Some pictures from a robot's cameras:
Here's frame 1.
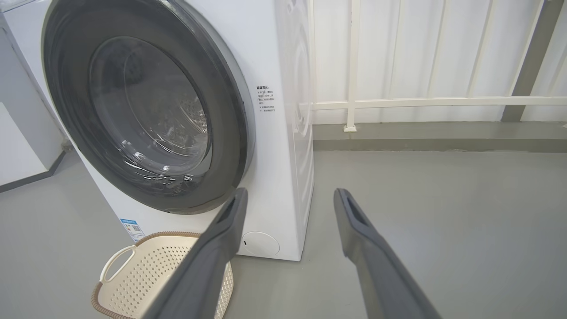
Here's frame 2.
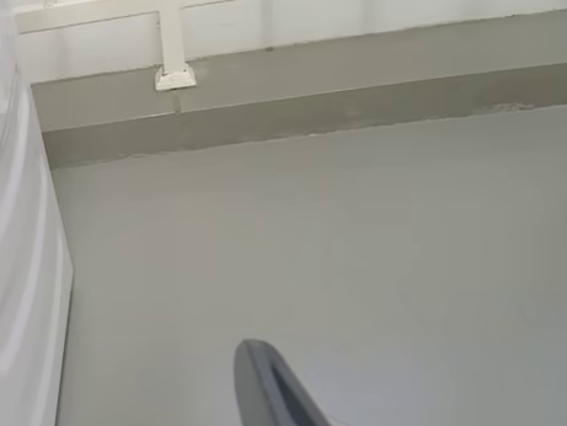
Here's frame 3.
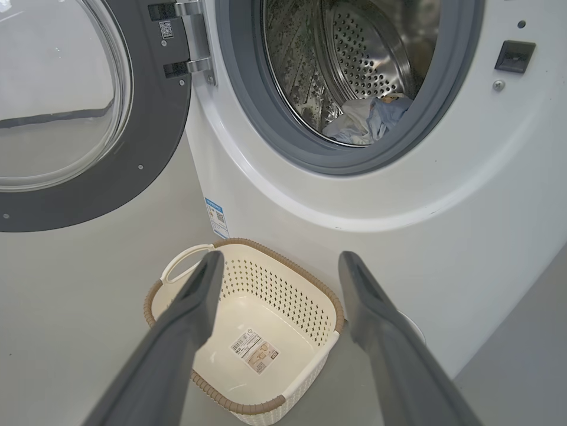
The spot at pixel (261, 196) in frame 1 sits 48 centimetres from the camera.
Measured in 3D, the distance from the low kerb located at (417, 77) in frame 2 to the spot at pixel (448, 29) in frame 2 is 18 centimetres.
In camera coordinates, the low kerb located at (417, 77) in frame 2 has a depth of 106 centimetres.
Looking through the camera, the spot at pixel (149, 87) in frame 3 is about 39 centimetres away.
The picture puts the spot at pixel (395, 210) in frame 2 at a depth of 86 centimetres.
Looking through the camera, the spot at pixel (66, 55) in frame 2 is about 97 centimetres away.
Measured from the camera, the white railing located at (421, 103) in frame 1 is 104 centimetres away.
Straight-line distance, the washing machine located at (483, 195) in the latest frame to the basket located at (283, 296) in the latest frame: 36 centimetres.
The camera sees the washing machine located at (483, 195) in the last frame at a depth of 26 centimetres.
